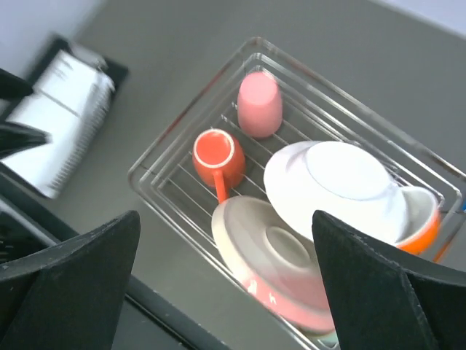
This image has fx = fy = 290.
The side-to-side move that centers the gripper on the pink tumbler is 42 mm to the right.
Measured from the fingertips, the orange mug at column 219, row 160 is 251 mm away.
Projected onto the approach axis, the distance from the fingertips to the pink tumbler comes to 266 mm.
